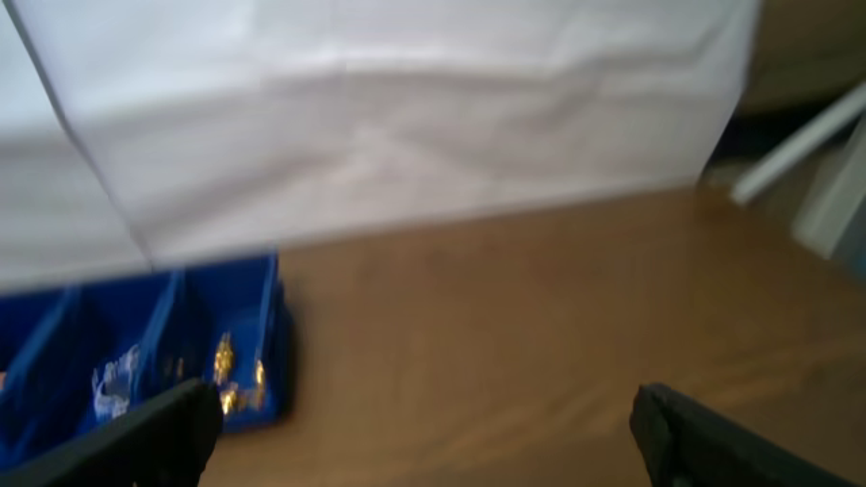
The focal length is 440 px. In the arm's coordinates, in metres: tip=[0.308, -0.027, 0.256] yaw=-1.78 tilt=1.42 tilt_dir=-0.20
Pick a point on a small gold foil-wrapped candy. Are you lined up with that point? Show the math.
Small gold foil-wrapped candy: pixel (223, 359)
Going straight down, the gripper lands: below the picture
Error right in the picture ≈ -0.232 m
Error up in the picture ≈ 0.223 m
Picture right, in the arm's axes = (cos(yaw), sin(yaw)) = (cos(-1.78), sin(-1.78)) = (-0.208, -0.978)
Picture up, in the arm's axes = (-sin(yaw), cos(yaw)) = (0.978, -0.208)
Move = error right × picture right + error up × picture up = -0.232 × (-0.208, -0.978) + 0.223 × (0.978, -0.208) = (0.266, 0.181) m
Target = tip + move = (0.308, -0.027) + (0.266, 0.181) = (0.574, 0.154) m
Distance to move = √(0.266² + 0.181²) = 0.322 m
Lined up (within 0.02 m)? 0.322 ≥ 0.02, so no
